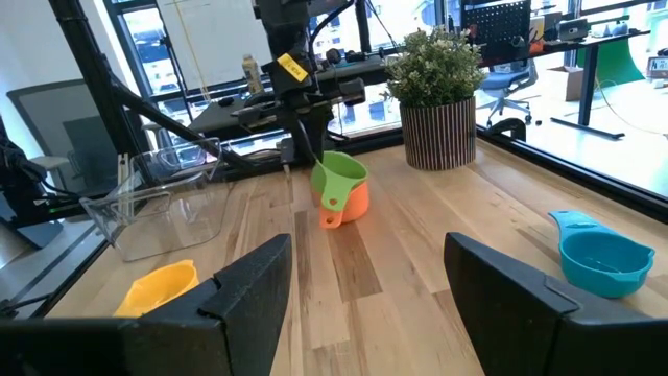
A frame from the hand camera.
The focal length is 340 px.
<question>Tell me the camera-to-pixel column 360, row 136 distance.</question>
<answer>821 mm</answer>
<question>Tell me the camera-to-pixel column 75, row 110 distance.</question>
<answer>2108 mm</answer>
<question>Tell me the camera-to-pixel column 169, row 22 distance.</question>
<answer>2940 mm</answer>
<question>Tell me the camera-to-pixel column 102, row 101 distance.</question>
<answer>648 mm</answer>
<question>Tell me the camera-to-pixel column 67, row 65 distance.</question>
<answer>2793 mm</answer>
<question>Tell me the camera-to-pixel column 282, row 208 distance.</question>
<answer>580 mm</answer>
